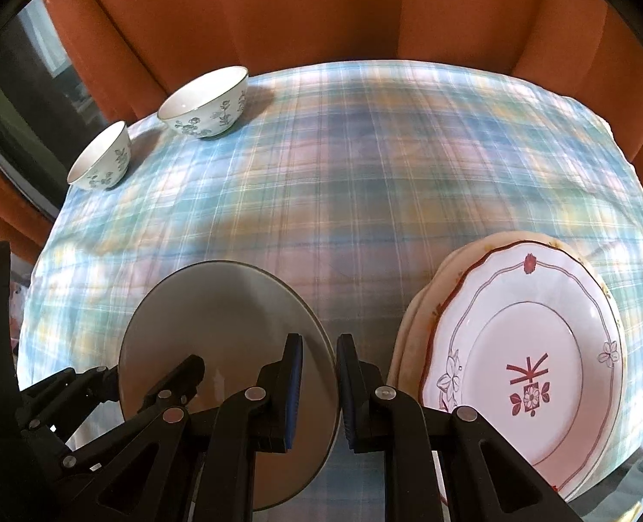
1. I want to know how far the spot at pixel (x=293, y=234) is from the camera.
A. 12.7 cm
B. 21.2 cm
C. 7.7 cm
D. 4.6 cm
B
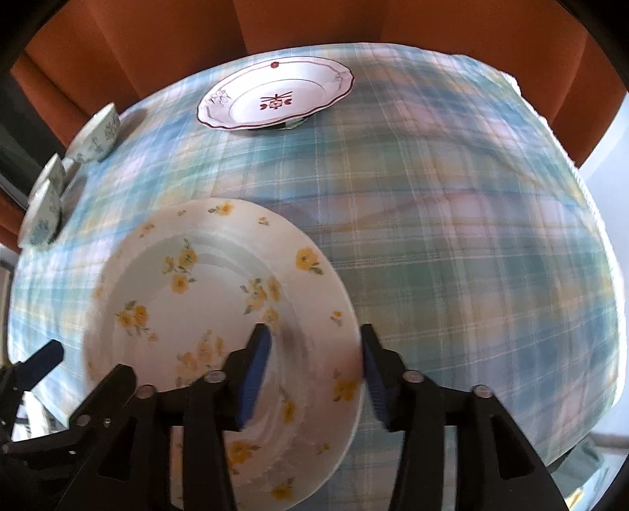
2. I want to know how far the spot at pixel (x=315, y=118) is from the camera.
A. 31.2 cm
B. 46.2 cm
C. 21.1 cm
C
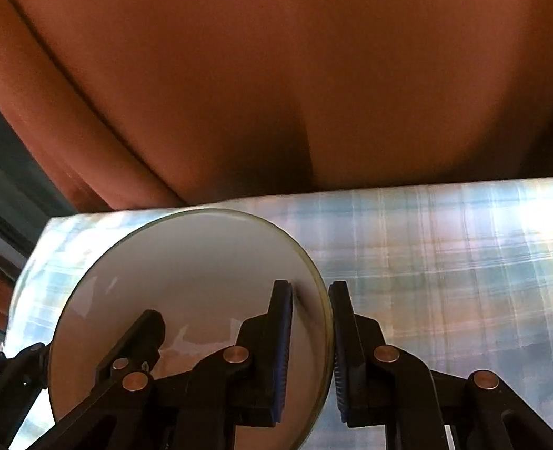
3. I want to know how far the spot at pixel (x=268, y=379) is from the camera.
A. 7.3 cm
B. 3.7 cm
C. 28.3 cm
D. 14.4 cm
A
